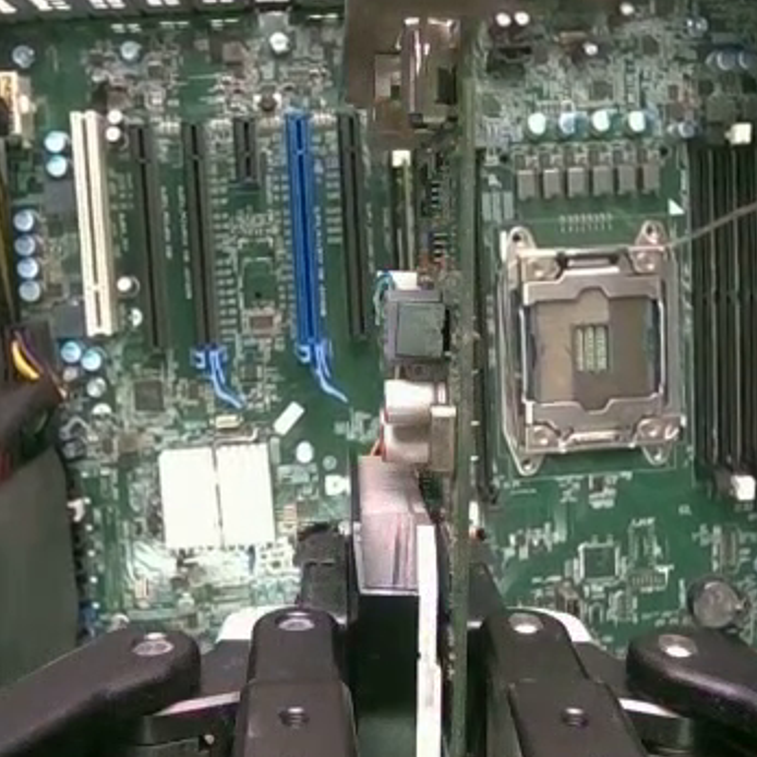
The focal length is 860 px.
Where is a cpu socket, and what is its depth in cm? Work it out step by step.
Location: (590, 315)
Edges: (585, 250), (594, 449)
Size in the image = √((594 − 585)² + (449 − 250)²) = 199 px
True size ≈ 8.2 cm
Depth = focal length × true size ÷ size in the image = 860 × 8.2 ÷ 199 = 35.4 cm
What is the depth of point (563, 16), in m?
0.342
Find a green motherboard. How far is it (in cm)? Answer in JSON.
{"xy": [622, 114], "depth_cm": 34.7}
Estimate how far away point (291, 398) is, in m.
0.348
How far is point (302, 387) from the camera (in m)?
0.348
